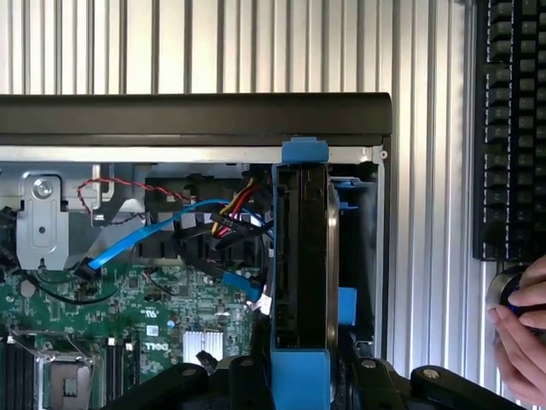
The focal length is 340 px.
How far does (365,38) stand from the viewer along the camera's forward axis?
0.387 metres

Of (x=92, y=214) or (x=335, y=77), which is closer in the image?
(x=92, y=214)

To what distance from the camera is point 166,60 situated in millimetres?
398

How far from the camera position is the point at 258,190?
236 mm

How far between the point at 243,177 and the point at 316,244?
0.532 feet

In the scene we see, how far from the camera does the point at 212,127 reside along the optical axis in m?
0.222

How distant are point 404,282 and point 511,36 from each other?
11.24 inches

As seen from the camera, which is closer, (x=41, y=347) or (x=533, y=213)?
(x=533, y=213)

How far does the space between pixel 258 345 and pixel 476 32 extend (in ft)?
1.398

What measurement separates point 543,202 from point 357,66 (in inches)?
9.67

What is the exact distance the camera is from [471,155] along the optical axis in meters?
0.380

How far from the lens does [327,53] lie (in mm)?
389

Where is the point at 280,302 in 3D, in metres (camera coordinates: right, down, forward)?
(0.003, 0.032, 0.116)

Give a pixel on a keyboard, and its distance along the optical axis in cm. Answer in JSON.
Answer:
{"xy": [511, 128], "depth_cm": 35.0}

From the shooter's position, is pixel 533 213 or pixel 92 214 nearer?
pixel 92 214

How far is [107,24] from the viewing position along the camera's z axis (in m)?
0.401

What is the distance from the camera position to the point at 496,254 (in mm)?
355

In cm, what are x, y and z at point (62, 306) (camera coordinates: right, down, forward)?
(-24.4, 11.3, 38.7)
